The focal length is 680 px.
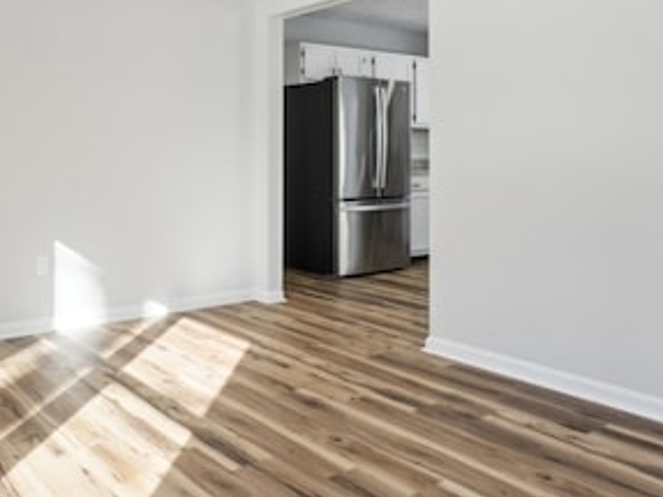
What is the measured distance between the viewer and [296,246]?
652 centimetres

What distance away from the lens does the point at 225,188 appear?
4863 mm

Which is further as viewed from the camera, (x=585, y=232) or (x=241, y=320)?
(x=241, y=320)

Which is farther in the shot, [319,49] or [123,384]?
[319,49]

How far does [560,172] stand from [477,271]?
687 millimetres

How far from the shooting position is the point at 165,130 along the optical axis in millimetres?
4489

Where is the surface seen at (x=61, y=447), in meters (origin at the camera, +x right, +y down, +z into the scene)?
(-0.99, 0.71, 2.53)

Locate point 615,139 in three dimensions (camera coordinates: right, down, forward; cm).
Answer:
(120, -48, 299)

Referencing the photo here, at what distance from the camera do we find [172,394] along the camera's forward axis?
3.10m

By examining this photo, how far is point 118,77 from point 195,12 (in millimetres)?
755

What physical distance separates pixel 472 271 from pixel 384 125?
2.93 meters

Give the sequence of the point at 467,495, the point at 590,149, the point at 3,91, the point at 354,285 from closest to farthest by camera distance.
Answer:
the point at 467,495 → the point at 590,149 → the point at 3,91 → the point at 354,285

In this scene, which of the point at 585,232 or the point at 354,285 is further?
the point at 354,285

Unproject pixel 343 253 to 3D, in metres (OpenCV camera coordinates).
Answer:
(0.08, 0.02, 6.12)

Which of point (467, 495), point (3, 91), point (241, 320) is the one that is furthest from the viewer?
point (241, 320)

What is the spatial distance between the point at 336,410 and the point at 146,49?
8.85 feet

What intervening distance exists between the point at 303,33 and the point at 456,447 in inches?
189

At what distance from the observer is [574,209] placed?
3.16 meters

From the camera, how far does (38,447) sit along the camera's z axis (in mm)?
2521

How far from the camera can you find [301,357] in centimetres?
371

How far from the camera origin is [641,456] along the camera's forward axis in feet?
8.63

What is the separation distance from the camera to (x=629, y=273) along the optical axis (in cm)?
301

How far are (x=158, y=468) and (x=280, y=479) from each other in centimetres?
42
